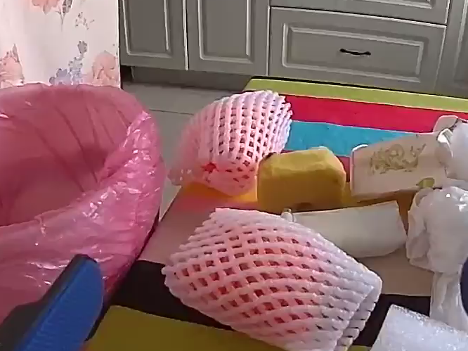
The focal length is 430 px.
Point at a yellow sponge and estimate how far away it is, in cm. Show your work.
Location: (301, 180)
Edges: (257, 183), (346, 176)
Size in the image = √((346 - 257)² + (183 - 176)²) = 89 px
Physical size ≈ 6.8 cm
Depth = focal length × physical size / size in the image = 430 × 6.8 / 89 = 32.9 cm
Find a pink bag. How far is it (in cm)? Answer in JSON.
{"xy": [31, 177], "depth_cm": 41.2}
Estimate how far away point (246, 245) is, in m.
0.241
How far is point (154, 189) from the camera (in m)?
0.296
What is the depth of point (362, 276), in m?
0.228
